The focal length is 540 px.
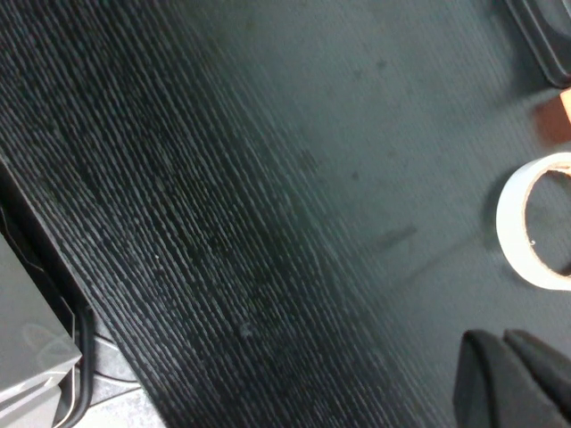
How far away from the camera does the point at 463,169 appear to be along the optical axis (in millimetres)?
376

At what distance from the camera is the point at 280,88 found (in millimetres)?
338

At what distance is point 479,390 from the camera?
0.328 ft

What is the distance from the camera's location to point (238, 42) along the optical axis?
33.1 cm

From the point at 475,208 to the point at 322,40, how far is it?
0.506ft

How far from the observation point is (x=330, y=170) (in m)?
0.346

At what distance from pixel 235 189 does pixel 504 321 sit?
0.210 metres

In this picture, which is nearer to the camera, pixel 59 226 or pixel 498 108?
pixel 59 226

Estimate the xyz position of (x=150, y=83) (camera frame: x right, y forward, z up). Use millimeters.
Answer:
(-77, 313, 82)

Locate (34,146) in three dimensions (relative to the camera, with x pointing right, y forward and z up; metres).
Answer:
(-0.133, 0.292, 0.043)

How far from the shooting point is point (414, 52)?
0.368 meters

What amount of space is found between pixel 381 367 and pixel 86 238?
0.651 ft

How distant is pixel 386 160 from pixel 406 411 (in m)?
0.165

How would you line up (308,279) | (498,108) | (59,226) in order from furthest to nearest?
(498,108) > (308,279) > (59,226)

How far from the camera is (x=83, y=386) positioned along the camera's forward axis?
37.19 inches

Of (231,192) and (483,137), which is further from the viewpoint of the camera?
(483,137)

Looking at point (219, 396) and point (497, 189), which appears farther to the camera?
point (497, 189)

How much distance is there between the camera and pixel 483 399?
9.8cm

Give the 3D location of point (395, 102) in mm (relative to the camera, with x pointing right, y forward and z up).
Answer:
(75, 362, 82)

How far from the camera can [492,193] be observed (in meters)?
0.381

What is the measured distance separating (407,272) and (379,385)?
76mm

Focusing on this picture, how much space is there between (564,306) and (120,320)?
30.5 centimetres

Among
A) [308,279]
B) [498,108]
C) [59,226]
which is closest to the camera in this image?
[59,226]
